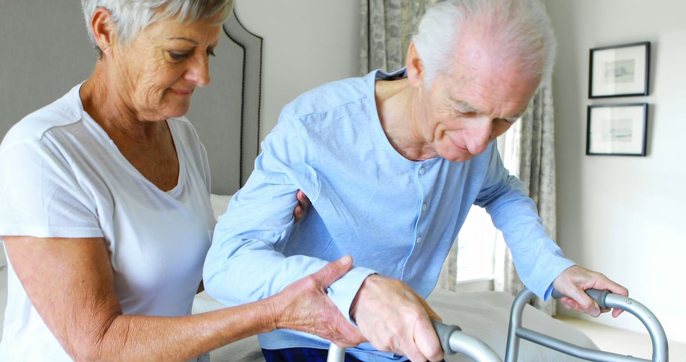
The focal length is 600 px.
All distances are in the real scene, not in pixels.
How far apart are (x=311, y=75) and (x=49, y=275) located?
291 cm

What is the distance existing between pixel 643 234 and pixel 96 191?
4467mm

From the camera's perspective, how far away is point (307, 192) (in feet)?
3.83

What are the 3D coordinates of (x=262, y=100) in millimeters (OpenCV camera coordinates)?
(-483, -483, 3602)

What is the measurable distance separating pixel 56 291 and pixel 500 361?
737 millimetres

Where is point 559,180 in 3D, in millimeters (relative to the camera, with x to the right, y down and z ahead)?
(1851, -3, 5168)

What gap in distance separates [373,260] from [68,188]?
62 cm

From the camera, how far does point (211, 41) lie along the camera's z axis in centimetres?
127

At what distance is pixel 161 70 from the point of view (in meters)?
1.22

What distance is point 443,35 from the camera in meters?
1.07

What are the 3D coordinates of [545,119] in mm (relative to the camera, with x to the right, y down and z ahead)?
(1646, -504, 4914)

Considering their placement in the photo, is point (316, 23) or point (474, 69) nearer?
point (474, 69)

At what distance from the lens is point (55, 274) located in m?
1.03

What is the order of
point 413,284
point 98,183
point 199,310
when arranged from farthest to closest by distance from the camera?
point 199,310 > point 413,284 > point 98,183

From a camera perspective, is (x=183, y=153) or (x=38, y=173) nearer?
(x=38, y=173)

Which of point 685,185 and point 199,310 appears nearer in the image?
point 199,310

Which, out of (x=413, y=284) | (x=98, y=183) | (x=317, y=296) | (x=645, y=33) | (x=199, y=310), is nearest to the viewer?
(x=317, y=296)

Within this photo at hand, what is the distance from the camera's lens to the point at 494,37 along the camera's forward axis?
3.31ft

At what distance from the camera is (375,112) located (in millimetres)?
1249

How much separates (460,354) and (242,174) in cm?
197

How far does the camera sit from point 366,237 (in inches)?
49.6

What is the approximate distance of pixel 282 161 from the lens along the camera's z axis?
46.8 inches

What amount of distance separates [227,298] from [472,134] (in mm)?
541
